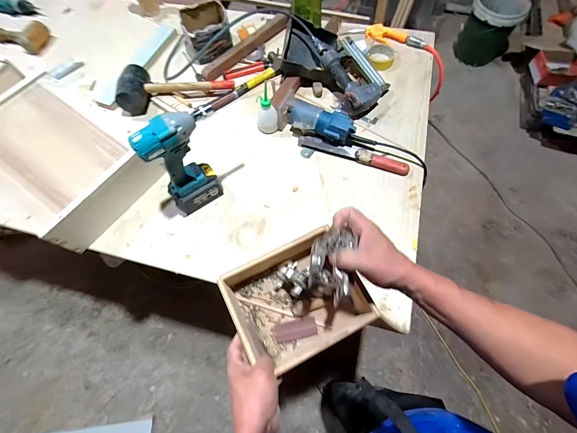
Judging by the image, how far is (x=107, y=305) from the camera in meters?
1.42

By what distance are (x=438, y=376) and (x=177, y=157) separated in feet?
4.70

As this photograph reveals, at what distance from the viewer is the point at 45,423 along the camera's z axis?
1.24 meters

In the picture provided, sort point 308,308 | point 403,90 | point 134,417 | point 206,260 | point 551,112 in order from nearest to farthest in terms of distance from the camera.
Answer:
point 308,308 → point 206,260 → point 403,90 → point 134,417 → point 551,112

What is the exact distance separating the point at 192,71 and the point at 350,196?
717mm

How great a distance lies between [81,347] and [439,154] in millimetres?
2168

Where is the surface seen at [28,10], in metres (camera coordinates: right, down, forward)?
(-1.148, -0.908, 1.245)

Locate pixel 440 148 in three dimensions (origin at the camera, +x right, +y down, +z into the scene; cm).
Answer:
(91.7, -41.0, 170.0)

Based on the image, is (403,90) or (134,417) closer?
(403,90)

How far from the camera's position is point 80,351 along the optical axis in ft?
4.40

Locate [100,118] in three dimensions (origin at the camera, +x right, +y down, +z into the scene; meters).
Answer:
(-0.544, -0.283, 0.815)

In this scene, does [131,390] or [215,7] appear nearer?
[215,7]

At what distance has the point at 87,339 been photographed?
1354 mm

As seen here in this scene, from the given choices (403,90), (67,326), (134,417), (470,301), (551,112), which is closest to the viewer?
(470,301)

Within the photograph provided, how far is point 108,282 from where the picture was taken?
153.7 cm

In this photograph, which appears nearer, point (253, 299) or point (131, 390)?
point (253, 299)

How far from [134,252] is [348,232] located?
55.5 cm

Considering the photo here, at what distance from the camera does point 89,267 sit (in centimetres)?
155.3

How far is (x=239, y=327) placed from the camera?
0.43 m

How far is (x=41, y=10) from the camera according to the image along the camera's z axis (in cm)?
124.5

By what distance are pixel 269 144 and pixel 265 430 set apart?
0.69 meters

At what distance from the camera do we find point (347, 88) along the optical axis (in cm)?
83.5

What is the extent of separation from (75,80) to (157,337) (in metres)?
1.13
